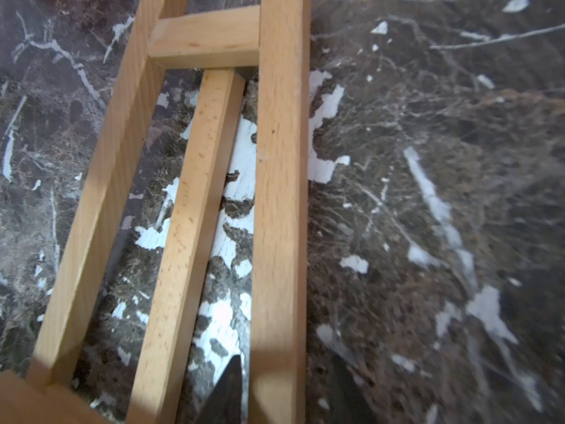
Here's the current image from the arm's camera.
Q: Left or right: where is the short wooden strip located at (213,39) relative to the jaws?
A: left
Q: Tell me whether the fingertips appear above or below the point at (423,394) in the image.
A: above
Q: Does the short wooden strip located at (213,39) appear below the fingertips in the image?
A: no
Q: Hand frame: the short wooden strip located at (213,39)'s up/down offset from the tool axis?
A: up 9.5 cm
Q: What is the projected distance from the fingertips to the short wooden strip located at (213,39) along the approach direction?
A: 7.1 cm
